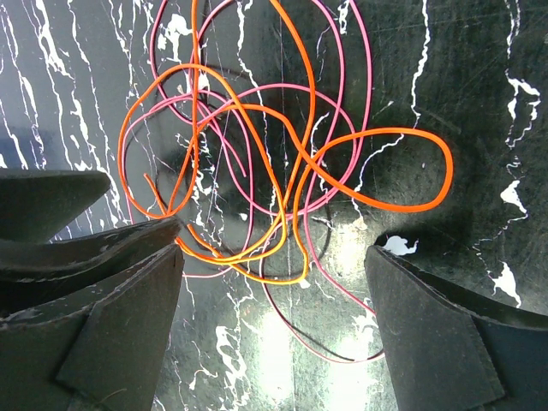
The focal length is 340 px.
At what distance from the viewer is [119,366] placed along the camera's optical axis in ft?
0.29

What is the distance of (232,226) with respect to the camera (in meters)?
0.20

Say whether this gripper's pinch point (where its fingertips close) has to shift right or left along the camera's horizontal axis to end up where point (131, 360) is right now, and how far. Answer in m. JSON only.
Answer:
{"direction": "left", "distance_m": 0.041}

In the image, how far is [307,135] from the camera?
14.6cm

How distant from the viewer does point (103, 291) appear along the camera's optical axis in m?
0.09

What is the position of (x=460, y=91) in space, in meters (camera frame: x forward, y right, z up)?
(0.114, 0.063, 0.040)

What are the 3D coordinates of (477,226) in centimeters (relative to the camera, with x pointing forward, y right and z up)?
(12.4, 7.5, -0.6)

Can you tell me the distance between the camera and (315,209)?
0.16 metres

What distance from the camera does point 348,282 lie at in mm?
163

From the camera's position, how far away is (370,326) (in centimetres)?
16.5

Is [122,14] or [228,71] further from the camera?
[122,14]

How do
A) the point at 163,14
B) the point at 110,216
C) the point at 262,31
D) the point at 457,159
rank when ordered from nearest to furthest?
the point at 457,159 → the point at 262,31 → the point at 163,14 → the point at 110,216

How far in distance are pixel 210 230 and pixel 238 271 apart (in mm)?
30

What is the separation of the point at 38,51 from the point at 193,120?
167 millimetres

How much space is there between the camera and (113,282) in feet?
0.33

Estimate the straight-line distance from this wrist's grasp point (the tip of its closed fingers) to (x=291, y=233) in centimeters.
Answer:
2.7

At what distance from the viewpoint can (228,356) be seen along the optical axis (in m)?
0.24

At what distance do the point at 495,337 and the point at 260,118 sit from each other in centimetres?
12.9

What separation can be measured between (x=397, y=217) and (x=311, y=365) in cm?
10.9

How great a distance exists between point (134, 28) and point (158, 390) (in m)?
0.31

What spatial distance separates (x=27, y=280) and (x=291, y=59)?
12.6cm

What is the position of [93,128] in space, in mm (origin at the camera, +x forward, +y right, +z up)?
(240, -132, 58)

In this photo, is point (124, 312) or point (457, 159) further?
point (457, 159)

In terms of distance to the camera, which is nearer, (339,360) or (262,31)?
(262,31)

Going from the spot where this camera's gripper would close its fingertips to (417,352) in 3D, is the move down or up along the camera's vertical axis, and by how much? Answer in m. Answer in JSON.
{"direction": "down", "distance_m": 0.022}

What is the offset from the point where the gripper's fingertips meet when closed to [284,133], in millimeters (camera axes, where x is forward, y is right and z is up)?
(7, 5, 55)

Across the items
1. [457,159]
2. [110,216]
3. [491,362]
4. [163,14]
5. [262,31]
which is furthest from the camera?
[110,216]
